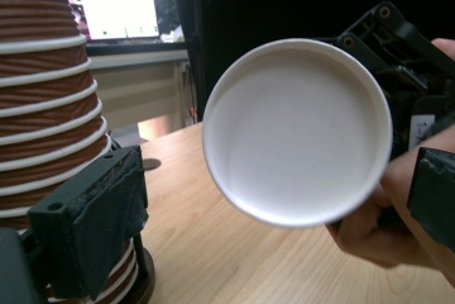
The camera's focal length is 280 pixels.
Is the cup at column 298, row 123 more than 2 centimetres wide, edge to edge?
=> Yes
